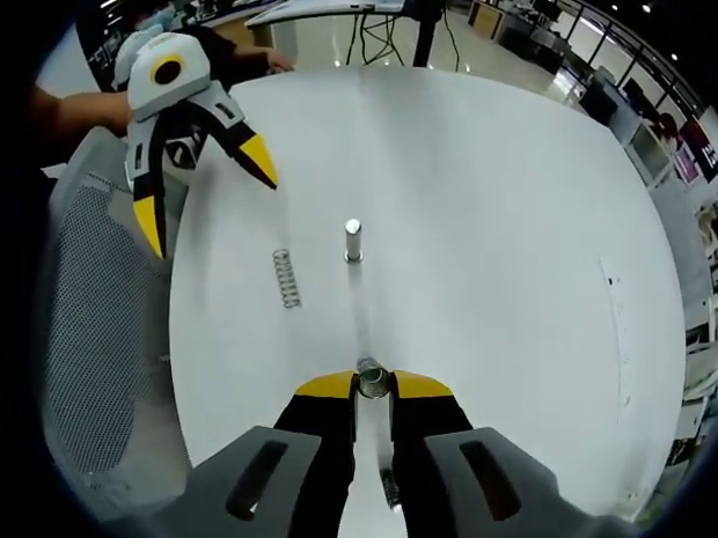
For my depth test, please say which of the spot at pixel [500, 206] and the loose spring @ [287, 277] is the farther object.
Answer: the spot at pixel [500, 206]
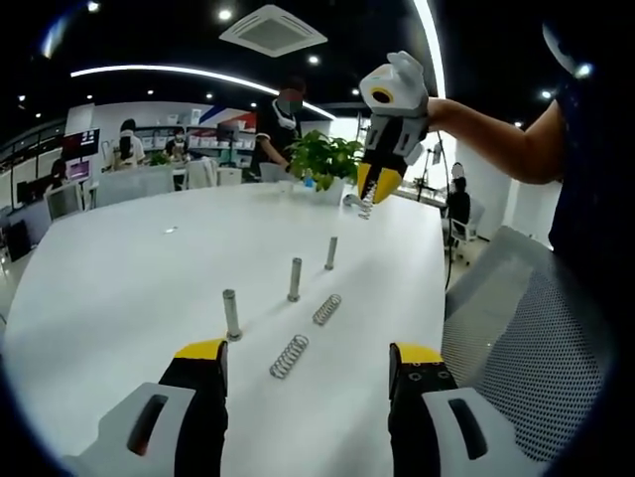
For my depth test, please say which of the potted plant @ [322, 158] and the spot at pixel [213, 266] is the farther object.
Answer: the potted plant @ [322, 158]
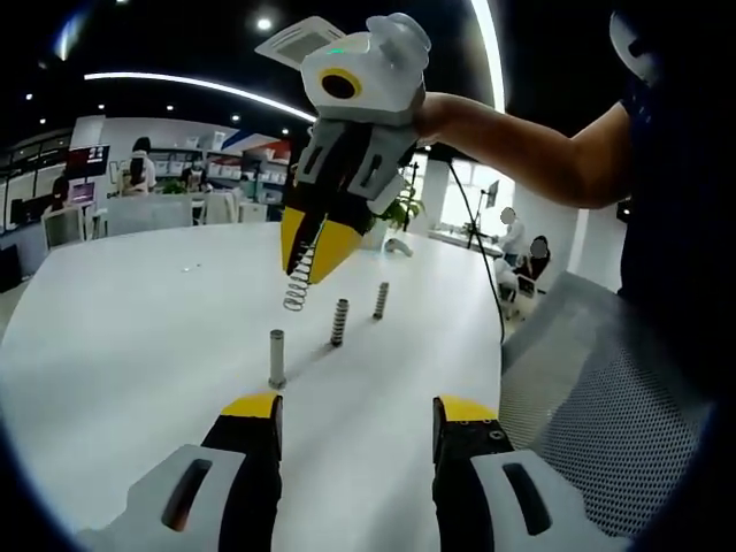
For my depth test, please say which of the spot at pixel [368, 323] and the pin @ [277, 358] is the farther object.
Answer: the spot at pixel [368, 323]
